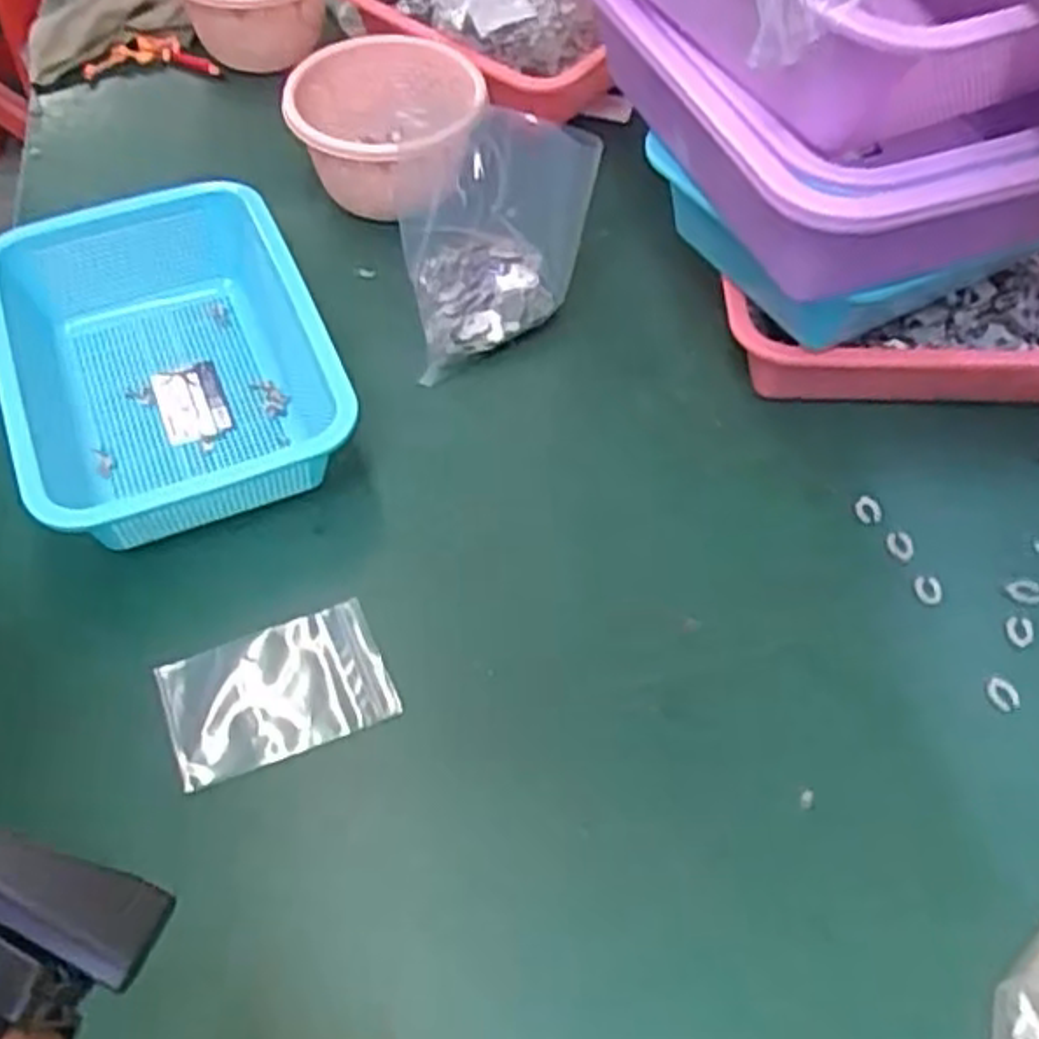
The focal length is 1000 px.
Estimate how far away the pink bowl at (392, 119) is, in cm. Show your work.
Edges: (463, 54), (341, 210)
Actual size ≈ 15.4 cm
Size in the image = √((463 − 341)² + (210 − 54)²) = 198 px
Depth = focal length × actual size / size in the image = 1000 × 15.4 / 198 = 77.8 cm
